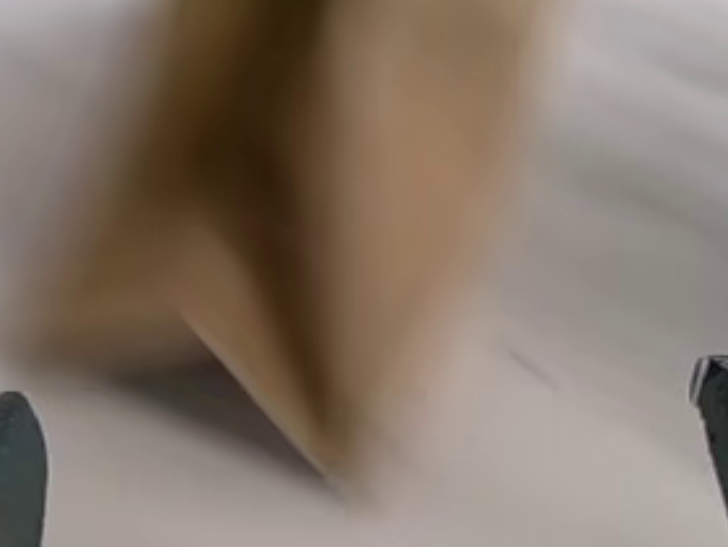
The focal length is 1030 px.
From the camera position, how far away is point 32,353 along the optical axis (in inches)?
7.21

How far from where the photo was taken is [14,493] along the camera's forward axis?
0.08m

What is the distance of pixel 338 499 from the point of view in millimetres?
180

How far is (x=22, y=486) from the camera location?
87 mm

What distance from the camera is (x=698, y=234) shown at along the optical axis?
312mm

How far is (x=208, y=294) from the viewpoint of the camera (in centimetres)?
19.0

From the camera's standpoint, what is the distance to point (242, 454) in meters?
0.18

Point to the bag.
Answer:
[314,63]
